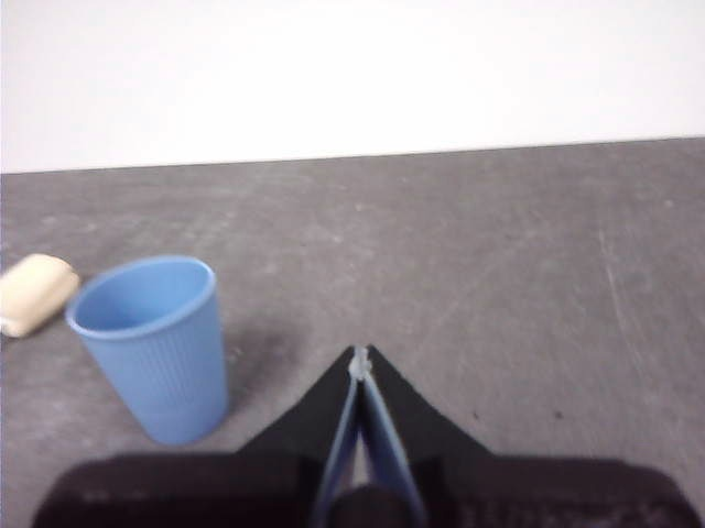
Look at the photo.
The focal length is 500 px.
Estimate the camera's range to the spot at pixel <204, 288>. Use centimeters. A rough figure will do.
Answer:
Around 32 cm.
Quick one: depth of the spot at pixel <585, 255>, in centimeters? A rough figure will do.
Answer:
Looks like 48 cm.
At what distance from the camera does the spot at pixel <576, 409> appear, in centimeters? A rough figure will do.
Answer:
33 cm or so.
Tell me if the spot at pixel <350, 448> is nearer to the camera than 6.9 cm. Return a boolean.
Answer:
False
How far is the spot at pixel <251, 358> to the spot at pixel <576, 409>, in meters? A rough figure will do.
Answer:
approx 0.24 m
